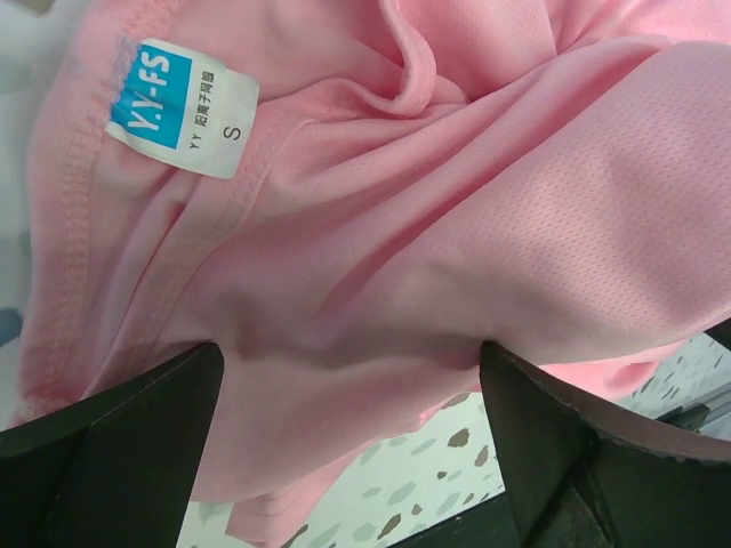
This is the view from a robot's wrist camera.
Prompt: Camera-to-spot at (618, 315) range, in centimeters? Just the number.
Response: 11.7

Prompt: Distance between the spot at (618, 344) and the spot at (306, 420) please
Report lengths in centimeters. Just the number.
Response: 9.7

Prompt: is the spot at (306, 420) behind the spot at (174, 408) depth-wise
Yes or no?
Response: Yes

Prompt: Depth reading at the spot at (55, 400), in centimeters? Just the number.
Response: 12.3

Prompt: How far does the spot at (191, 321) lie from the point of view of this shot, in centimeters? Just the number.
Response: 12.9

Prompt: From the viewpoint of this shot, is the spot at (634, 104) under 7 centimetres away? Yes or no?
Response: No

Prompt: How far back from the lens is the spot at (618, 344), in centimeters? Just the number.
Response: 12.1

